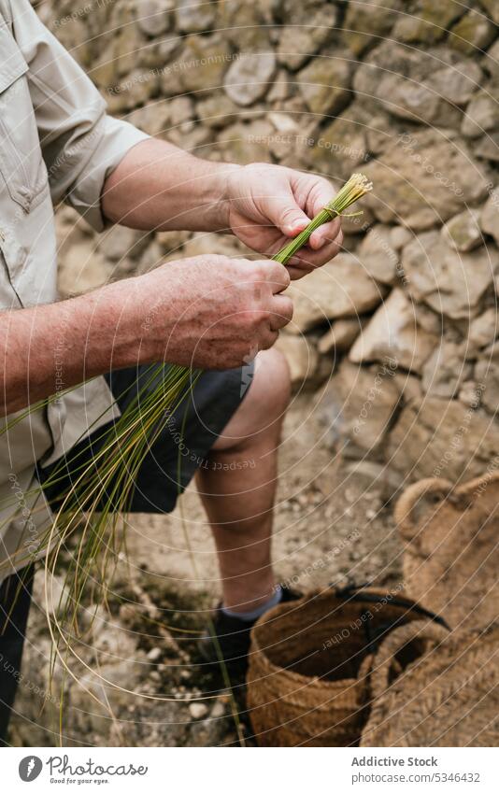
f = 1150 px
Is it the rough rock located at (423, 180) or the woven esparto basket located at (320, 664) that's closer to the camera? -> woven esparto basket
How far is the gray shorts from me, looking through this camera? Give it in m. -> 1.92
Out of the point at (271, 78) and the point at (179, 304), which one is the farther away? -> point at (271, 78)
How far is the point at (248, 576) from where the picture was taken? Give it in m. -> 2.12
The point at (461, 516): more than 5 m from the lens or not? (yes/no) -> No.
